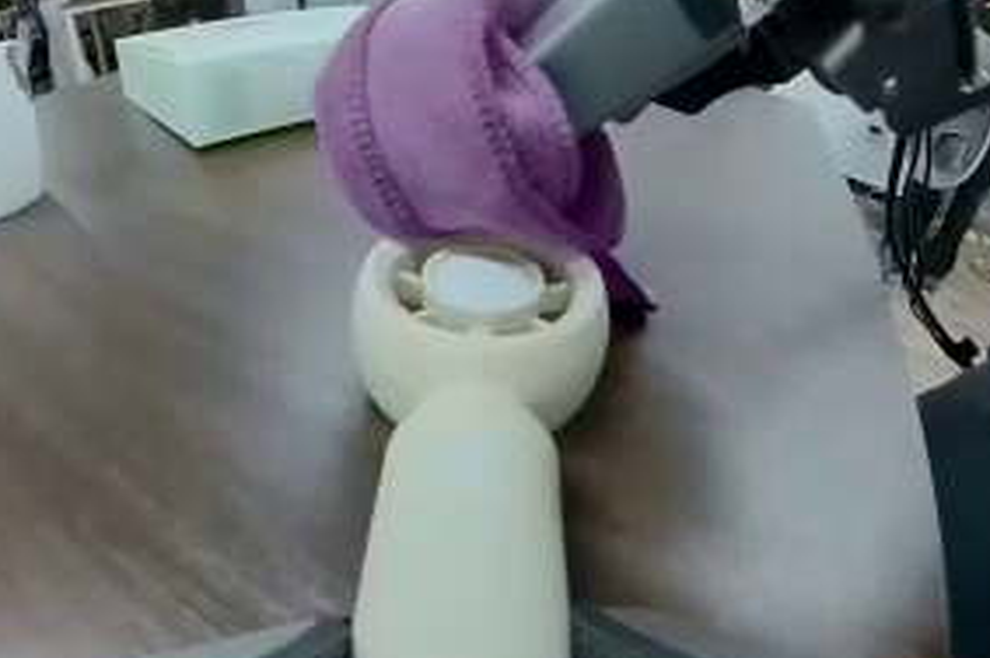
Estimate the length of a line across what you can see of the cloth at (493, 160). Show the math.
True size ≈ 5.8 cm
Endpoints: (359, 212), (575, 129)
Apparent size = √((575 - 359)² + (212 - 129)²) = 231 px
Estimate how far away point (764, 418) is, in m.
0.163
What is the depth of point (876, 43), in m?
0.106
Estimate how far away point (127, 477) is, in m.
0.134
